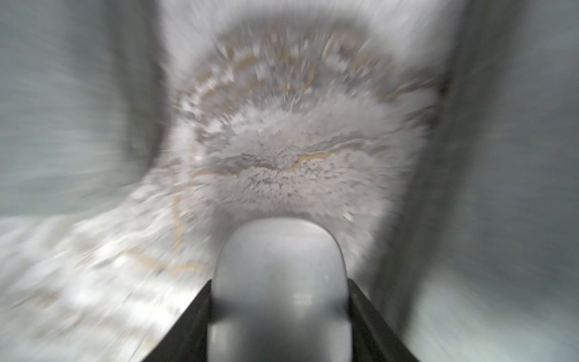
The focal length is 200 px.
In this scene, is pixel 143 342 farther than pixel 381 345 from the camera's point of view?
Yes

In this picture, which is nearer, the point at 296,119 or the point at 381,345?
the point at 381,345

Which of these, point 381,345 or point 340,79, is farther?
point 340,79

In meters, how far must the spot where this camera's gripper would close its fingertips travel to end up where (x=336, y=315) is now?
0.028

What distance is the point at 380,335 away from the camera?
0.065m

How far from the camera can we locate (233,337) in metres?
0.072

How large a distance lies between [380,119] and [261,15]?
0.084 meters

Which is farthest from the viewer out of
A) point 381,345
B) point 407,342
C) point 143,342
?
point 143,342

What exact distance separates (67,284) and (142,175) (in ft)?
0.231

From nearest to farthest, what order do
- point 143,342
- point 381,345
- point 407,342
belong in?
point 381,345 < point 407,342 < point 143,342

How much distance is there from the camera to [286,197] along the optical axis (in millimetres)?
115

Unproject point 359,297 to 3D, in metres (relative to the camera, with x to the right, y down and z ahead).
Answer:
(0.030, 0.044, 0.081)

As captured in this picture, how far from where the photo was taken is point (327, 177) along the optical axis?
11.5 cm

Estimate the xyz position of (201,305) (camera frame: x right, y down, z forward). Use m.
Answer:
(-0.032, 0.046, 0.079)

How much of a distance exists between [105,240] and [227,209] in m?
0.068

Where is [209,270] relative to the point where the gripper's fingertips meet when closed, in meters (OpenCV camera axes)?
(-0.043, -0.003, 0.020)

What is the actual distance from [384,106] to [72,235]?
0.606ft

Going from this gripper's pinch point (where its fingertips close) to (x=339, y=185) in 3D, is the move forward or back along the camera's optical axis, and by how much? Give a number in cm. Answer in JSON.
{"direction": "forward", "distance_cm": 2.1}

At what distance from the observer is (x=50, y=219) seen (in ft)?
0.355

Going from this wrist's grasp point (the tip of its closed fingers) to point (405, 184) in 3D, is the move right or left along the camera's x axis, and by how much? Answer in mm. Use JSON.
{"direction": "right", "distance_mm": 70}

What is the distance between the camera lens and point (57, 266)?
0.111 meters

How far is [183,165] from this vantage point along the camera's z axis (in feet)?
0.363

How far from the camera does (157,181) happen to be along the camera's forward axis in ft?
0.362

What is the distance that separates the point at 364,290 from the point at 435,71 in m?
0.126

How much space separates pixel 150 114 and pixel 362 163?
0.118 metres

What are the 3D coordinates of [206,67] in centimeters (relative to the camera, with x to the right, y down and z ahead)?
(-4.2, -5.6, 10.9)

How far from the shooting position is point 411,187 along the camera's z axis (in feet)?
0.391
